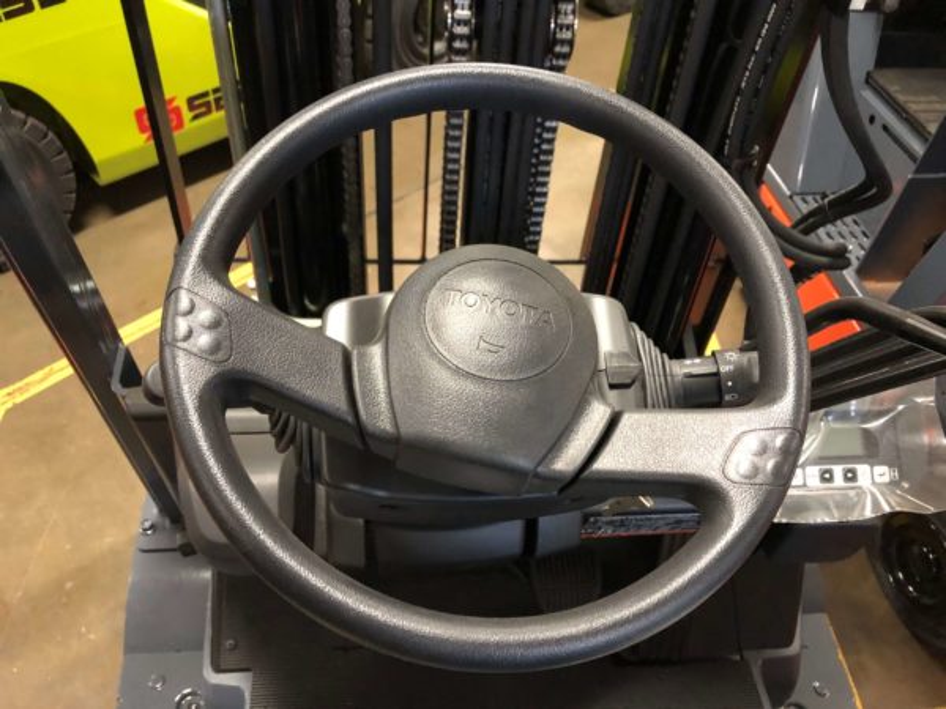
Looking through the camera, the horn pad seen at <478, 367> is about 24.1 inches away.
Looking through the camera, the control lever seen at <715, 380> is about 27.6 inches away.
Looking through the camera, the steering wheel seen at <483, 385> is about 24.0 inches away.
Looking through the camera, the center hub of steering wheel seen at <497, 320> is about 24.6 inches away.
